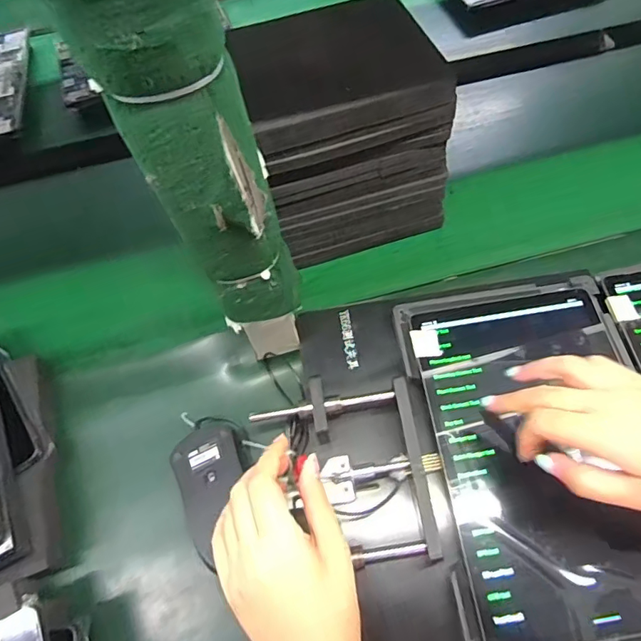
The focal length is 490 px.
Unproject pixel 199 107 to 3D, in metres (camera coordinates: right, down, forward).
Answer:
(-0.054, -0.097, 0.216)

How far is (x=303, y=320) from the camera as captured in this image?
1.529 feet

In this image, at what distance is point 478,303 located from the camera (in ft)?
1.457

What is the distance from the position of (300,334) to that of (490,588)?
248mm

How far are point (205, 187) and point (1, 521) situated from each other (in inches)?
11.38

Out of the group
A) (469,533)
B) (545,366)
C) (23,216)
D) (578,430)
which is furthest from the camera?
(23,216)

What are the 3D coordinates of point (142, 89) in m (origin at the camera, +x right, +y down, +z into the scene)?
(-0.074, -0.097, 0.200)

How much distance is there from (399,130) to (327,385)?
9.10 inches

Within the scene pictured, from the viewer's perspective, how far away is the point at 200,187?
0.251m

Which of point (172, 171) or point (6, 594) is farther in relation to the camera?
point (6, 594)

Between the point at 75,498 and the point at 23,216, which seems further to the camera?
the point at 23,216

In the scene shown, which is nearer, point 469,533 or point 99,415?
point 469,533

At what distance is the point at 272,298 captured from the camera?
35.7 cm

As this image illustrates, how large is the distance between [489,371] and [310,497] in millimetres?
186

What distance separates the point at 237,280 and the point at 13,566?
10.28 inches

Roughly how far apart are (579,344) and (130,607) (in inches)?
16.35

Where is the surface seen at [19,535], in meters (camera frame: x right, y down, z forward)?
(-0.218, 0.154, 0.383)

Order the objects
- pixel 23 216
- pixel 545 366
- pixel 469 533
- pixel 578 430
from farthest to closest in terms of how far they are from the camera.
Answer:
pixel 23 216
pixel 469 533
pixel 545 366
pixel 578 430

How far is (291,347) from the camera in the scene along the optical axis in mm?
455

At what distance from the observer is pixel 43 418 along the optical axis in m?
0.441

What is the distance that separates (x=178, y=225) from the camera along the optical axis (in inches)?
11.27

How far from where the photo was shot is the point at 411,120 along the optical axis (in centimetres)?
40.3

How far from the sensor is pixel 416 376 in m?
0.420
